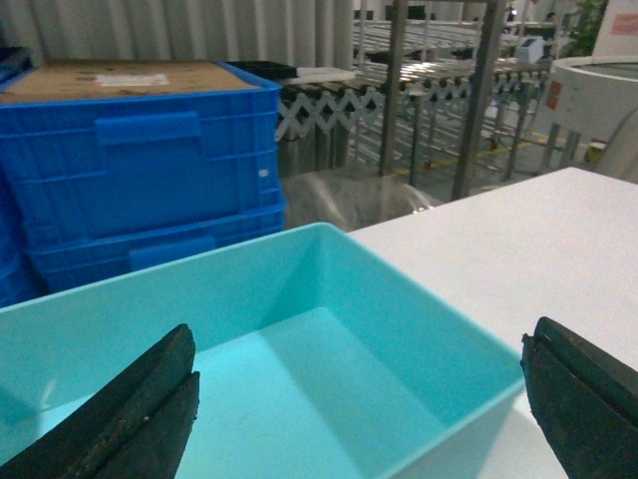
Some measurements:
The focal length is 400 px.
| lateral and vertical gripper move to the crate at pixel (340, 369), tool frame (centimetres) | right 1; down 21 |
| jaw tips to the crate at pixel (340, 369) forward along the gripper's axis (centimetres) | 18 |
